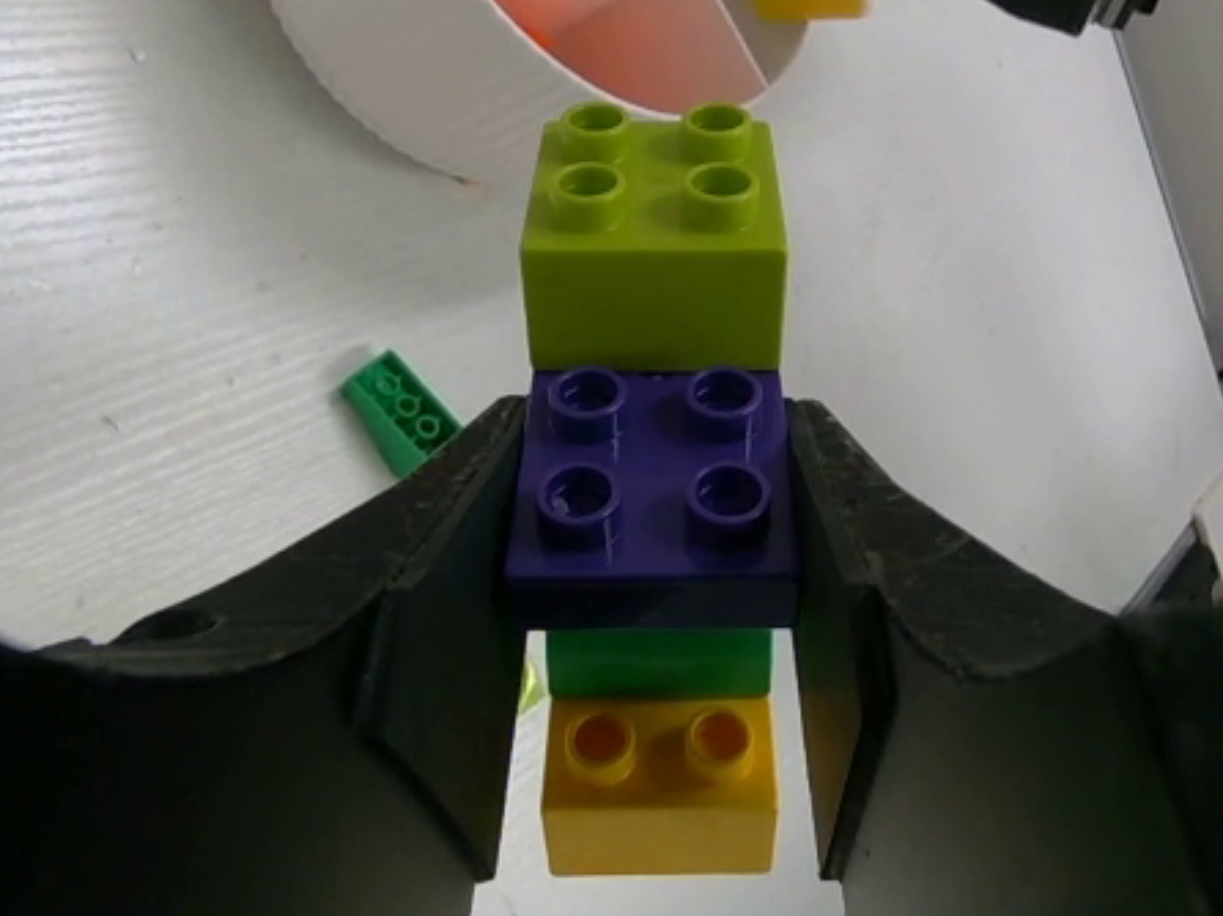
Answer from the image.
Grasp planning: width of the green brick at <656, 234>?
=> About 32 mm
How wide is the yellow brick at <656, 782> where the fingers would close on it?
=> About 30 mm
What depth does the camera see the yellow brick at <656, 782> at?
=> About 139 mm
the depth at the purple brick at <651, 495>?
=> About 120 mm
